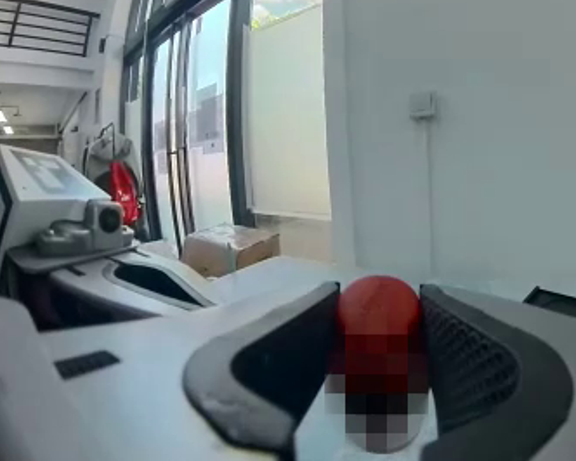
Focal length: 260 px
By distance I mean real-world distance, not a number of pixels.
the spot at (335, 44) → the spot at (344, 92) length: 0.207 m
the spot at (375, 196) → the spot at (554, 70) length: 0.716 m
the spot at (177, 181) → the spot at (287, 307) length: 2.609 m
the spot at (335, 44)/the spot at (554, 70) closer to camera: the spot at (554, 70)
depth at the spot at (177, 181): 2.452 m
